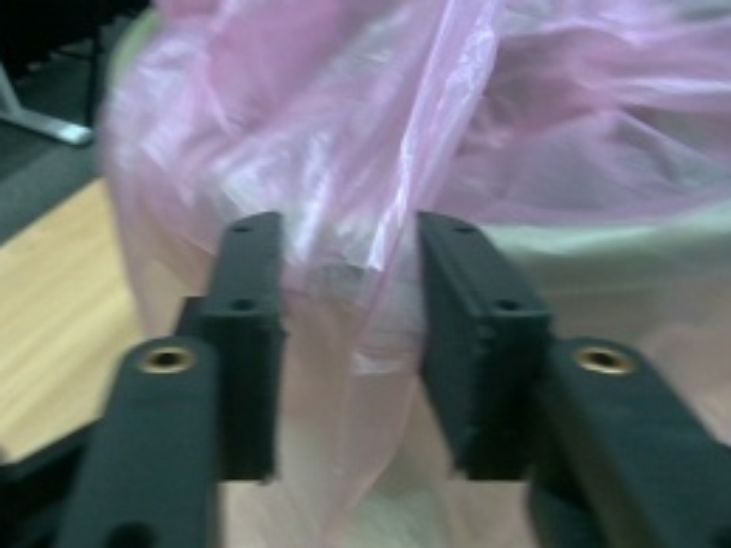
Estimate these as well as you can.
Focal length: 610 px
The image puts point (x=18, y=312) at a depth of 378 mm.
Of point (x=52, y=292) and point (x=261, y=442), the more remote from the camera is point (x=52, y=292).
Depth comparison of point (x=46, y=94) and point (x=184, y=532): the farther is point (x=46, y=94).
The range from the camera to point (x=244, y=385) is 81 mm.
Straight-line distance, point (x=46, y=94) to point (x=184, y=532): 2274 mm.
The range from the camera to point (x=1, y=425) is 316 mm.
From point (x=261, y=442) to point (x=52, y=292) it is 362 mm.
